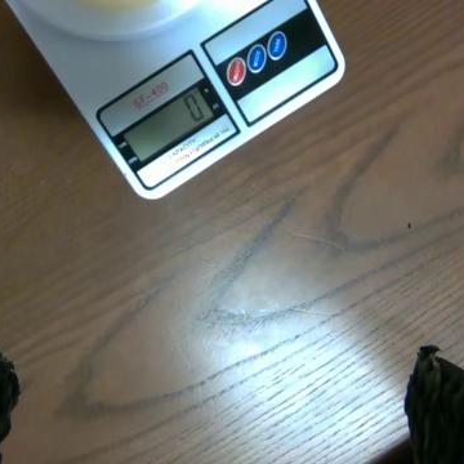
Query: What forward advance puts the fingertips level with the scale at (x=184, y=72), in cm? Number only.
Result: 18.8
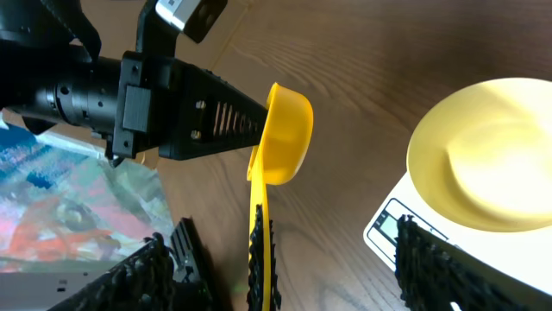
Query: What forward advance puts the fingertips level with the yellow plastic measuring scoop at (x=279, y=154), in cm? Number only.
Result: 8.4
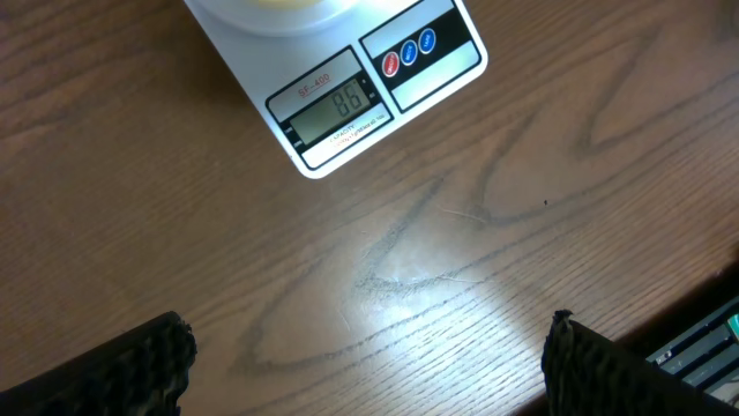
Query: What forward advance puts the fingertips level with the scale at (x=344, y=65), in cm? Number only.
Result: 18.8
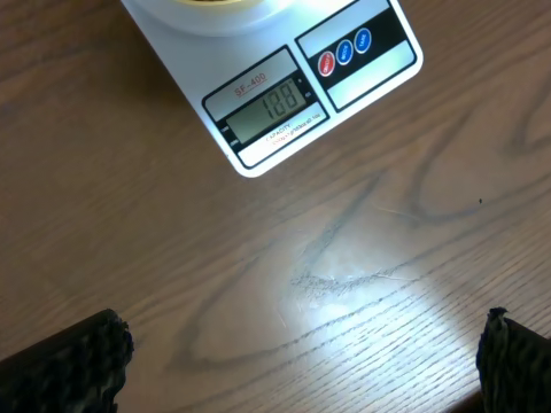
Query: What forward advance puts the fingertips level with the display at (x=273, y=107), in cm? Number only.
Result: 18.2
